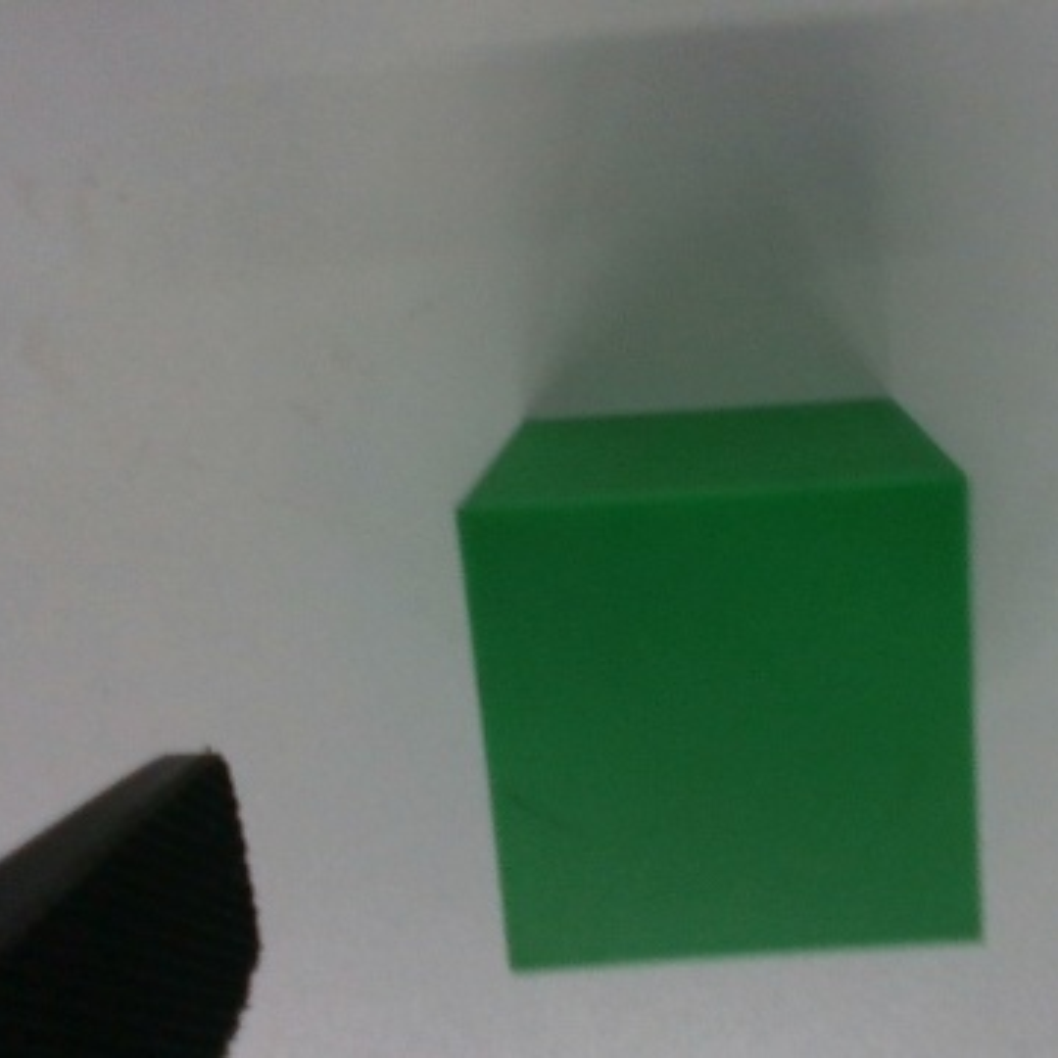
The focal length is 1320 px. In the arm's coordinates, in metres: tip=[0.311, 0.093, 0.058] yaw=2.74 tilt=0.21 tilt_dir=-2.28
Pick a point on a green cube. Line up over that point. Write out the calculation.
Green cube: at (718, 568)
Spot straight below the gripper: (767, 823)
Gap right in the image ~ -0.005 m
Gap up in the image ~ 0.027 m
Image right, in the arm's axes = (cos(yaw), sin(yaw)) = (cos(2.74), sin(2.74)) = (-0.920, 0.391)
Image up, in the arm's axes = (-sin(yaw), cos(yaw)) = (-0.391, -0.920)
Move = gap right * image right + gap up * image up = -0.005 * (-0.920, 0.391) + 0.027 * (-0.391, -0.920) = (-0.006, -0.027) m
New position = tip + move = (0.311, 0.093) + (-0.006, -0.027) = (0.305, 0.066) m
Distance to move = sqrt((-0.006)**2 + (-0.027)**2) = 0.028 m
Lined up before moving (within 0.02 m)? 0.028 >= 0.02, so no
